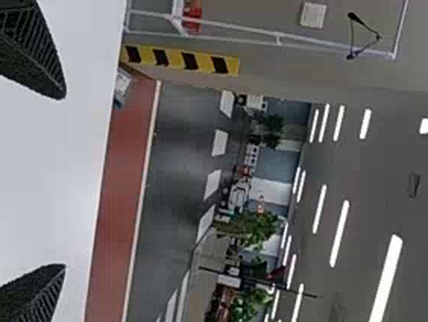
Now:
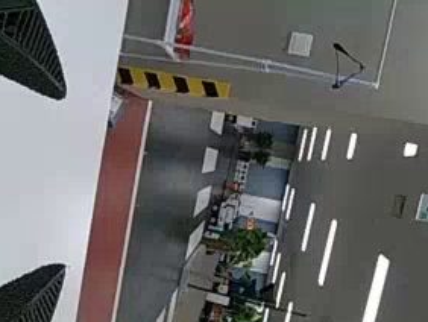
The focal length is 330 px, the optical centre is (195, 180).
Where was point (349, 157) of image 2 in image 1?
[363, 136]
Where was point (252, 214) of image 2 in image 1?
[262, 198]
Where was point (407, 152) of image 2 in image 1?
[423, 129]
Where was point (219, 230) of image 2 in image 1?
[229, 213]
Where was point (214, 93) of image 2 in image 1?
[224, 69]
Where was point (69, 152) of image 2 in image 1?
[76, 107]
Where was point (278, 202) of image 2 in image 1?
[289, 185]
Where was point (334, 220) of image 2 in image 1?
[346, 202]
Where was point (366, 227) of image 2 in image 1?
[379, 207]
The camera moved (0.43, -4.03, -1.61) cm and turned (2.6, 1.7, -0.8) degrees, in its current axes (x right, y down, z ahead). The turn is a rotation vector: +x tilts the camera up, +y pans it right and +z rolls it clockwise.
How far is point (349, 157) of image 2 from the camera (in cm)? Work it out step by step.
In image 1: (363, 136)
Lens distortion: small
With the camera's turn undone = (363, 136) rotated by (-2.6, -1.7, 0.8) degrees = (351, 154)
Disparity in y = 154 − 157 = -3 px, too small to triangulate
Depth by eye ≈ 604.1 cm
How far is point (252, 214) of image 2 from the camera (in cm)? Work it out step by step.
In image 1: (262, 198)
Lens distortion: small
With the camera's turn undone = (262, 198) rotated by (-2.6, -1.7, 0.8) degrees = (252, 214)
Disparity in x = 252 − 252 = 0 px, too small to triangulate
Depth by eye ≈ 1286.0 cm
